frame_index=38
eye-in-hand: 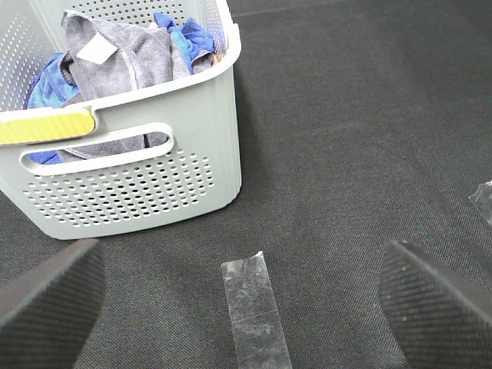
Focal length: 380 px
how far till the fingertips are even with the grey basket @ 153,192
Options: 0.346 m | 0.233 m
0.233 m
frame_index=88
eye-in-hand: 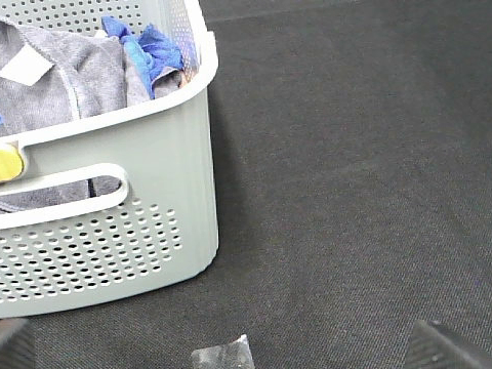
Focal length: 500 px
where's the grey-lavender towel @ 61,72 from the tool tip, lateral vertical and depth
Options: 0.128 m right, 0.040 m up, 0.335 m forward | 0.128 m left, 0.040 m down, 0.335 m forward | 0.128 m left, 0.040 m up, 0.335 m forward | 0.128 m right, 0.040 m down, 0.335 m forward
0.128 m left, 0.040 m up, 0.335 m forward
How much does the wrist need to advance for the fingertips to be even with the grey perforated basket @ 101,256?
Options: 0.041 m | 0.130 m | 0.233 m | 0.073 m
0.233 m
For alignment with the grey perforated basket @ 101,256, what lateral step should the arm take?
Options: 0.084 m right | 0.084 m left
0.084 m left
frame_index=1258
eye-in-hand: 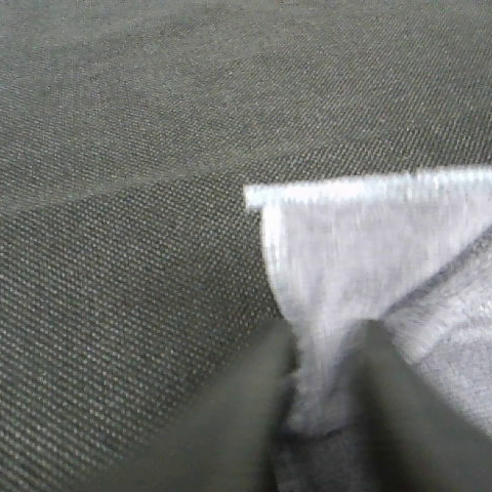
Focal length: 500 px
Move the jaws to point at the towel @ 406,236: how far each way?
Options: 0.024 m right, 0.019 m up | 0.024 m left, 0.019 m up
0.024 m right, 0.019 m up
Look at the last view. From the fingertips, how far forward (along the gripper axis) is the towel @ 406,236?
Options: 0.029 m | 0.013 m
0.029 m
